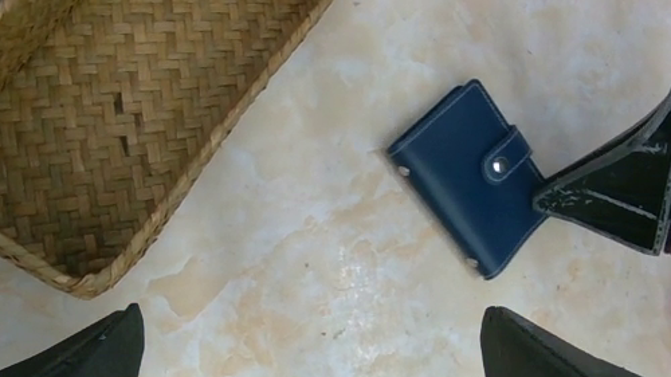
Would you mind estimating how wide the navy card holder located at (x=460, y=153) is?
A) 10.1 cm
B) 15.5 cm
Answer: A)
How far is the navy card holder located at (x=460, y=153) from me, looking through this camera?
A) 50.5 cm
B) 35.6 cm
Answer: B)
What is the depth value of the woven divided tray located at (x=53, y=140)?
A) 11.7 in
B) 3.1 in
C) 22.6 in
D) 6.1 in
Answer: A)
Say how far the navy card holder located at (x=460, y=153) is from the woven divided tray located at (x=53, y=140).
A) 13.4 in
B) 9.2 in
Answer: B)
